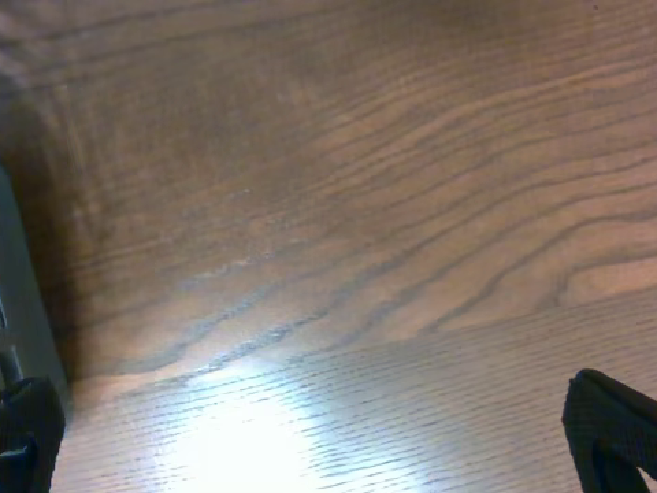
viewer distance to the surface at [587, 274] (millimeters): 247
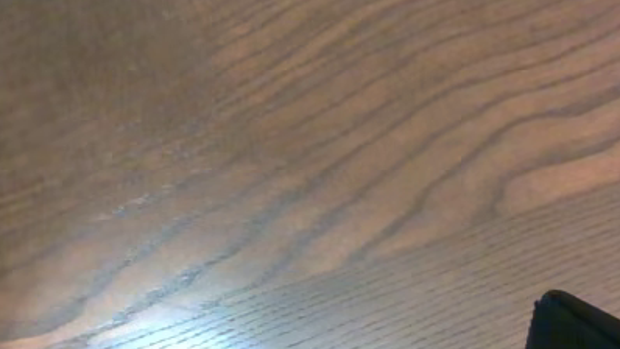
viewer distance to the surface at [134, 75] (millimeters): 249
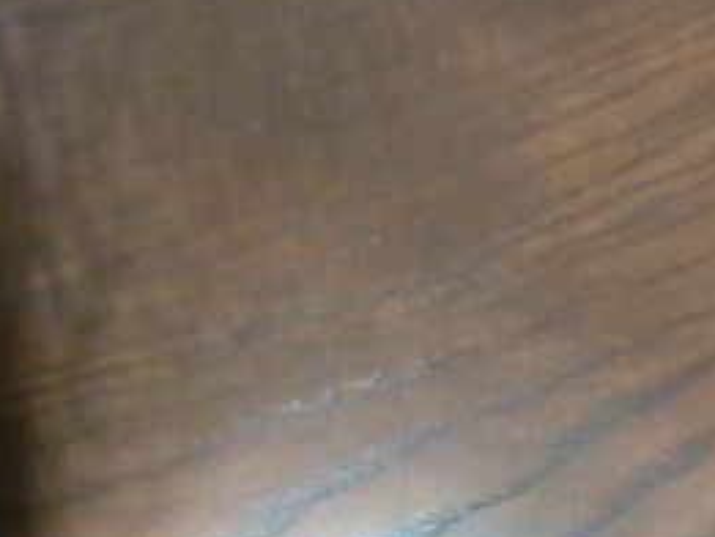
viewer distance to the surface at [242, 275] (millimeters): 275
